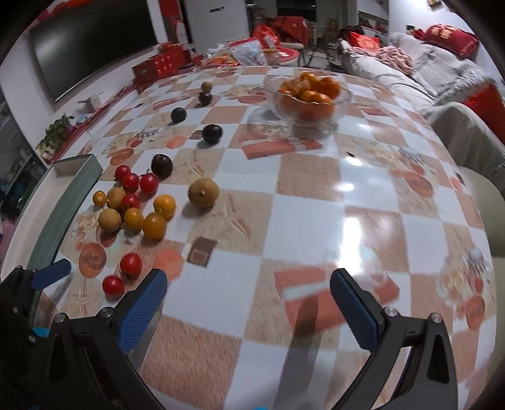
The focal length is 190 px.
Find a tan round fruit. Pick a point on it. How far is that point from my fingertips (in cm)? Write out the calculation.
Where the fingertips would meet: pixel (249, 269), depth ≈ 12.9 cm
Tan round fruit: pixel (204, 191), depth ≈ 15.8 cm
Ahead = object depth - fingertip depth = 15.8 - 12.9 = 2.9 cm
Right of the fingertips ≈ -3.7 cm
Down from the fingertips ≈ -5.7 cm
Distance = sqrt(ahead^2 + right^2 + down^2) = sqrt(2.9^2 + (-3.7)^2 + (-5.7)^2) = 7.4 cm
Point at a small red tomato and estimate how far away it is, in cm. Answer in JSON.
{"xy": [130, 265], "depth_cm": 13.3}
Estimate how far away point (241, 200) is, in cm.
17.5
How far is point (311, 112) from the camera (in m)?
0.197
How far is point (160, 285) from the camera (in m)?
0.102
